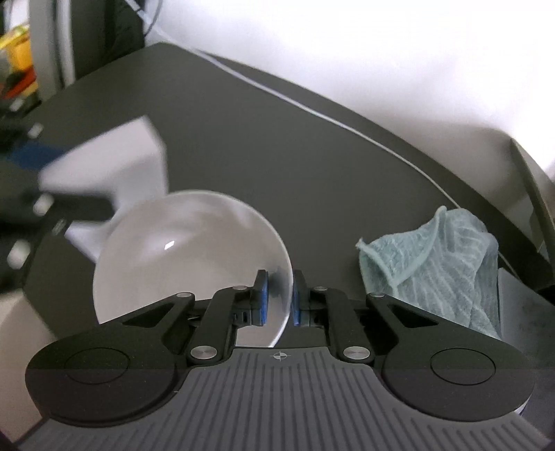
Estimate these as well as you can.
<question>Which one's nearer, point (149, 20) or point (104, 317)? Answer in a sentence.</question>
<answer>Point (104, 317) is in front.</answer>
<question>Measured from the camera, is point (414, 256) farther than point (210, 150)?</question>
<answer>no</answer>
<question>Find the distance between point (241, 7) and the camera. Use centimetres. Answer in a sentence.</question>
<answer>It's 33.7 cm away.</answer>
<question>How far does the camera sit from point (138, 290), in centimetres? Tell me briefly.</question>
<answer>Close to 13.2 cm.</answer>
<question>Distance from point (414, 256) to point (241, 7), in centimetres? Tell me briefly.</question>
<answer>Roughly 47.3 cm in a straight line.</answer>
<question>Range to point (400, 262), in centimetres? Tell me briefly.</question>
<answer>Close to 21.5 cm.</answer>
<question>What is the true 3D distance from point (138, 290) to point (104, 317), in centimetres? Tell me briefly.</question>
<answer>Somewhere around 3.0 cm.</answer>
